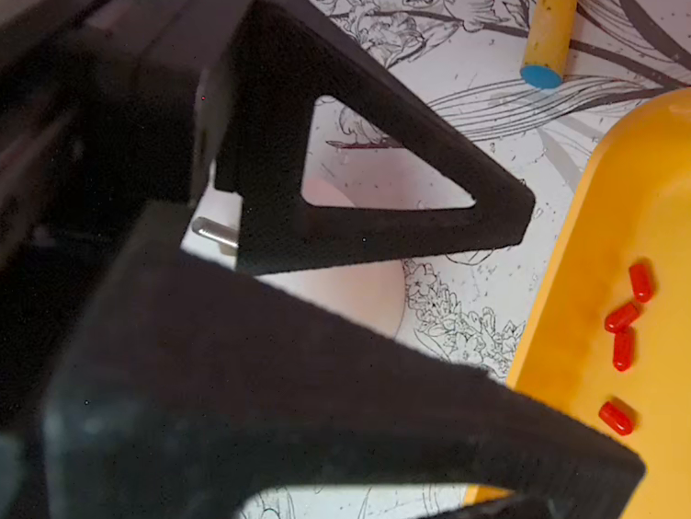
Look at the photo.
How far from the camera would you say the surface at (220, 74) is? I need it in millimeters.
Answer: 116 mm
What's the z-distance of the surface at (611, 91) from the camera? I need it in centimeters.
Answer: 33.4 cm
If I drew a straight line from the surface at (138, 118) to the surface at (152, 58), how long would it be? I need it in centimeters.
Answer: 0.8 cm
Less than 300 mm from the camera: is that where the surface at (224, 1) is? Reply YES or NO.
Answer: YES
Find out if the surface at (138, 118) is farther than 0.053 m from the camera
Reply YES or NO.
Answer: YES
